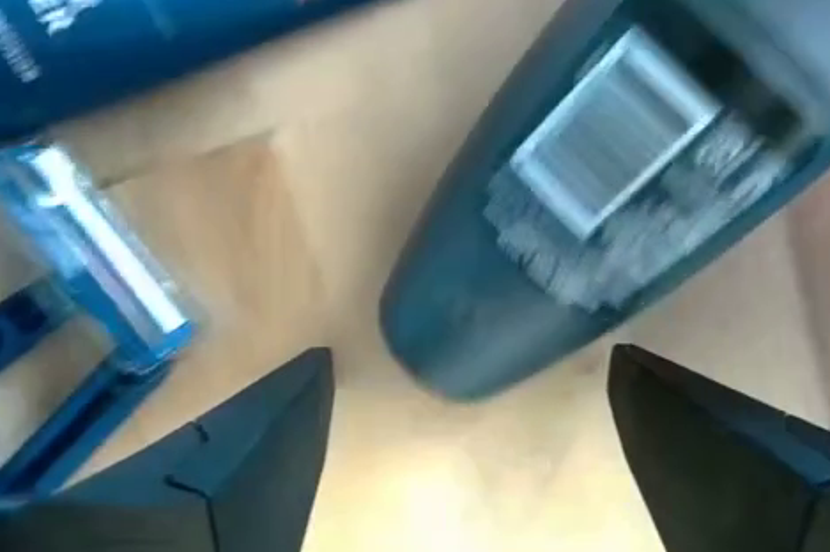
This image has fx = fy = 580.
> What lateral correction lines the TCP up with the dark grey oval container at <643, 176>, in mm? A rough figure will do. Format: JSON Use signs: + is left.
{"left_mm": -17}
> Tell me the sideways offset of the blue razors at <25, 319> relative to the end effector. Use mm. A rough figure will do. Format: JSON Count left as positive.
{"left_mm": 83}
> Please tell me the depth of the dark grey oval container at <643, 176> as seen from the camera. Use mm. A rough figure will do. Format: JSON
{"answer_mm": 75}
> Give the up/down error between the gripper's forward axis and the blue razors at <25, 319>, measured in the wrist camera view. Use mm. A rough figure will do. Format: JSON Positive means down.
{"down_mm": -14}
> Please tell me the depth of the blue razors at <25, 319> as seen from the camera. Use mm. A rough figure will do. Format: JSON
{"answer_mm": 102}
